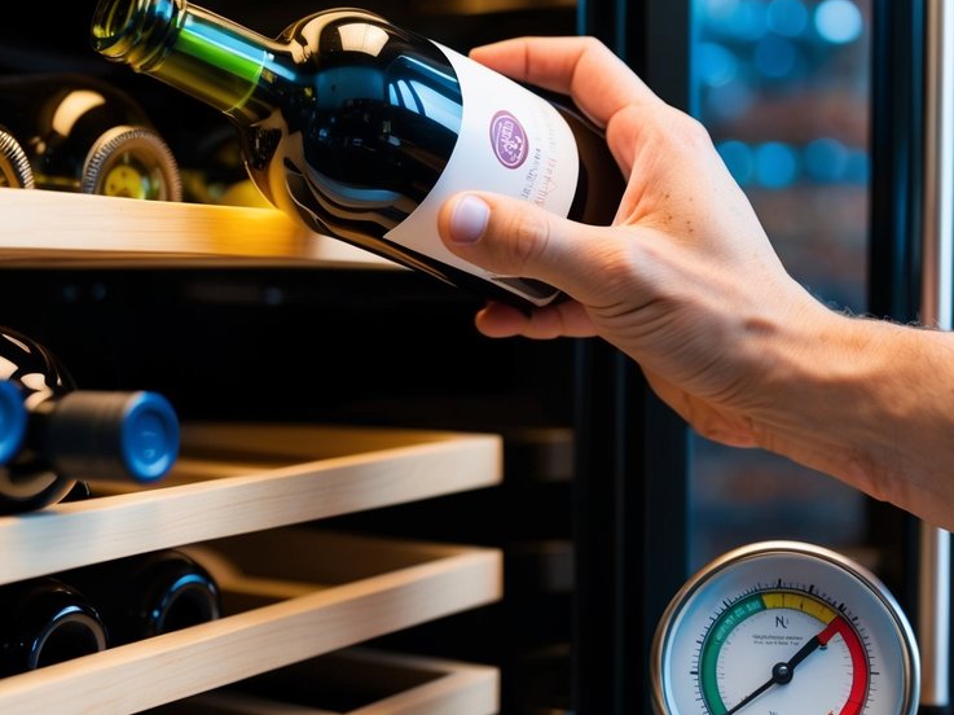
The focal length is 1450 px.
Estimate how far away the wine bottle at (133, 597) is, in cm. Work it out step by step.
Edges: (64, 577), (222, 612)
Actual span ≈ 8.7 cm
Span in the image = √((222 - 64)² + (612 - 577)²) = 162 px
Distance from the camera = focal length · actual span / span in the image = 1450 · 8.7 / 162 = 77.9 cm
